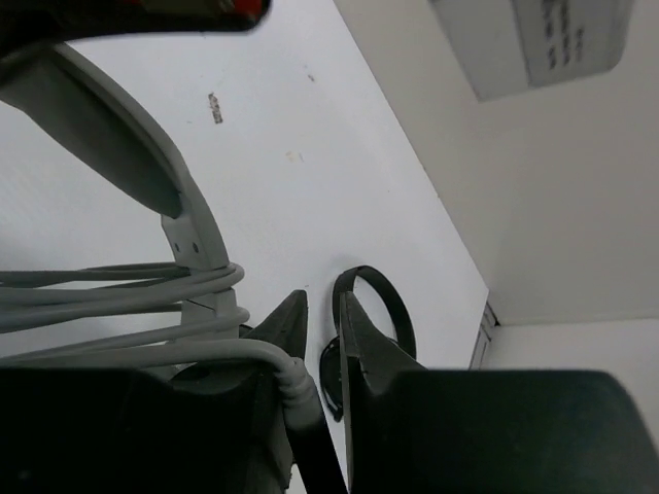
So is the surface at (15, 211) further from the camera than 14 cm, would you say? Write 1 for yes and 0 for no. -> 1
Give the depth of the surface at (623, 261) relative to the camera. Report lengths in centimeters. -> approximately 63 cm
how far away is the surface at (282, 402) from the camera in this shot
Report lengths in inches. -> approximately 3 in
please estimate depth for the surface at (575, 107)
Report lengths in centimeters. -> approximately 53 cm
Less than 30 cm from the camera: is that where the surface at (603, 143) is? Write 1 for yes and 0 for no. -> 0
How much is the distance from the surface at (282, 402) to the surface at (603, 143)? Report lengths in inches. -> approximately 24 in
